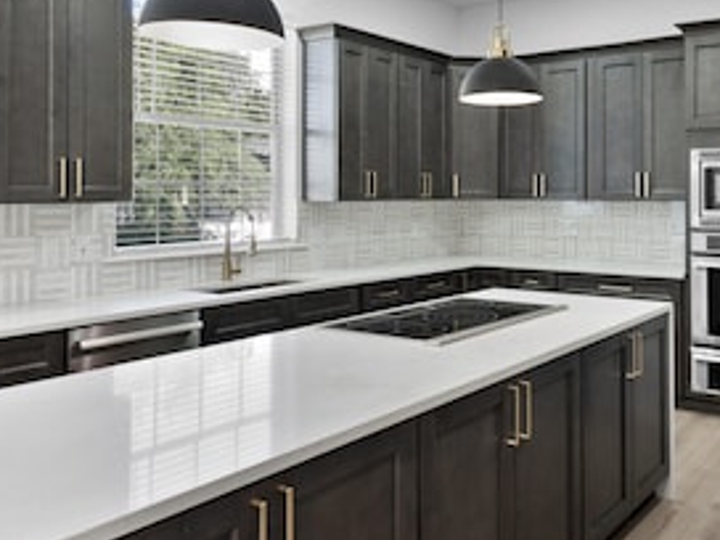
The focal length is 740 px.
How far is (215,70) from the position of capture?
184 inches

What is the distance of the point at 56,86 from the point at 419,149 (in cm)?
270

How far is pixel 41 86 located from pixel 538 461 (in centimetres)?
267

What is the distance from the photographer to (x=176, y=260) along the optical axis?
4410mm

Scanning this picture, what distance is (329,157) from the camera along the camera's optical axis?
16.3ft

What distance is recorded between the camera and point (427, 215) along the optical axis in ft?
20.4

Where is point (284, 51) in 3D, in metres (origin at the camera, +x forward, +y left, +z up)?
(5.08, 0.48, 1.50)

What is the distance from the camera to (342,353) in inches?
94.4

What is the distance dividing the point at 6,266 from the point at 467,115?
3451 mm

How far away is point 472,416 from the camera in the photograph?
6.77 feet

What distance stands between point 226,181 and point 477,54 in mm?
2768

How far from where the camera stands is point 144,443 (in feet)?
5.32

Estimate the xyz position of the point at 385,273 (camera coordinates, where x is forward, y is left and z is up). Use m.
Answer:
(5.04, -0.21, -0.01)

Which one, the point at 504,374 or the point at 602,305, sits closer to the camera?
the point at 504,374

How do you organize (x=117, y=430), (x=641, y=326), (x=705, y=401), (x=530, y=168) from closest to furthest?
(x=117, y=430) → (x=641, y=326) → (x=705, y=401) → (x=530, y=168)

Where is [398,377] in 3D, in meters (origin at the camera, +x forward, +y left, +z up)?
(2.07, -0.12, -0.29)

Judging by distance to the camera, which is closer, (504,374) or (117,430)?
(117,430)

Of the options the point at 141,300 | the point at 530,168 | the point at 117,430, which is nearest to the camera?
the point at 117,430

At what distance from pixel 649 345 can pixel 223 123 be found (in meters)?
2.95

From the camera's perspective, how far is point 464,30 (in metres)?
6.46

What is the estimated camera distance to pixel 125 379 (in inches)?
85.7

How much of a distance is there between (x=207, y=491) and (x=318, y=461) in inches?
11.2

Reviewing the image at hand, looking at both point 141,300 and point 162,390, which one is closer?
point 162,390
